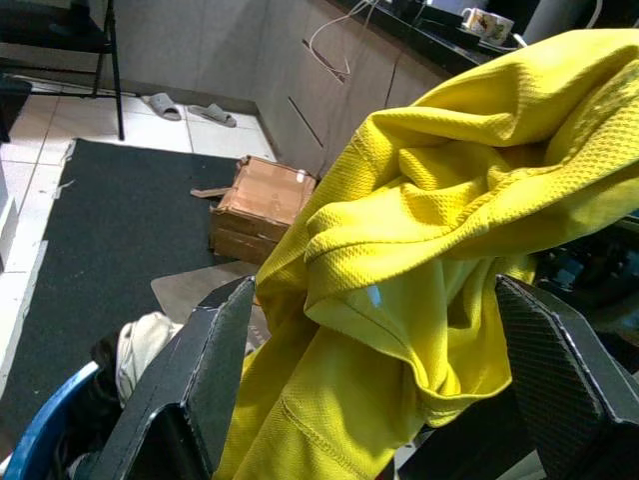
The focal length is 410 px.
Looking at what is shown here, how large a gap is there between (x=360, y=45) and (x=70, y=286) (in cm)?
105.8

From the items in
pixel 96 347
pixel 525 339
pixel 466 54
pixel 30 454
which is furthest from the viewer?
pixel 466 54

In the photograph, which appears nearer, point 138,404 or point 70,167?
point 138,404

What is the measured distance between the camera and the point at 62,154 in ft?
4.622

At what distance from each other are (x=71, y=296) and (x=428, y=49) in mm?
1077

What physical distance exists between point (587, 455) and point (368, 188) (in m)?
0.129

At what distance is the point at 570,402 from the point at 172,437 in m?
0.071

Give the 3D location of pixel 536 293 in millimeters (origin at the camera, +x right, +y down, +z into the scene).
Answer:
(50, 12, 95)

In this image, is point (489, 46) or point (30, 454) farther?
point (489, 46)

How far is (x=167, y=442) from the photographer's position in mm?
67

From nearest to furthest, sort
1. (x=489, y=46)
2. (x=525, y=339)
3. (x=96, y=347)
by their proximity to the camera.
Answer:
(x=525, y=339) < (x=96, y=347) < (x=489, y=46)

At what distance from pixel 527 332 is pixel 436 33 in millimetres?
1134

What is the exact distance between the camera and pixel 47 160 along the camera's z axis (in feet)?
4.470

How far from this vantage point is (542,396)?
0.084 m

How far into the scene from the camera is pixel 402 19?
1.063 metres

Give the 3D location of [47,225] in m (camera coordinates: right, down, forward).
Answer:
(-0.786, -0.042, 1.158)

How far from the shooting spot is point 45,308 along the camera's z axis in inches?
38.74

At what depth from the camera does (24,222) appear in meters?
1.142

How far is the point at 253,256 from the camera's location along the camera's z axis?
4.133ft

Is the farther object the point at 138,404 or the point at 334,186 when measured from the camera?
the point at 334,186

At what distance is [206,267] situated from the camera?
1.227 metres

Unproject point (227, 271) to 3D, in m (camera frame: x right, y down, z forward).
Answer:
(-0.288, 0.095, 1.233)

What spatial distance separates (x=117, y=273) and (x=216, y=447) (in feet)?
3.842
